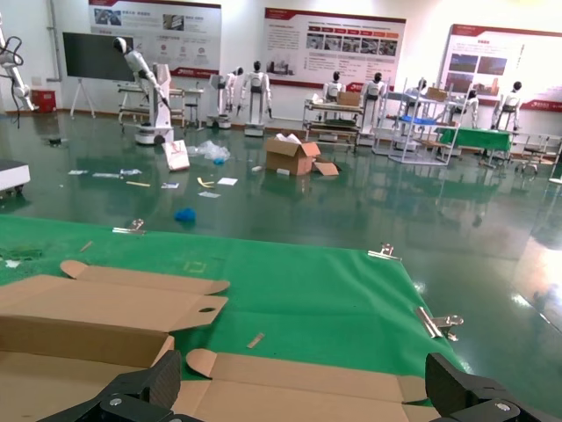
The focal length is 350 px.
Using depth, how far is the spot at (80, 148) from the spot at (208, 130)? 2.27 meters
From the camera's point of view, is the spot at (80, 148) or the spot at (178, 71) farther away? the spot at (178, 71)
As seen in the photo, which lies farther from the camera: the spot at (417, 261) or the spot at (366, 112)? the spot at (366, 112)
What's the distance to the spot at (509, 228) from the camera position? 3.19 meters
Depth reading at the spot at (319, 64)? 5.92 meters
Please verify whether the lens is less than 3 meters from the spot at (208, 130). no
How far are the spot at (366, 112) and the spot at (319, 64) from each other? 1.16 meters
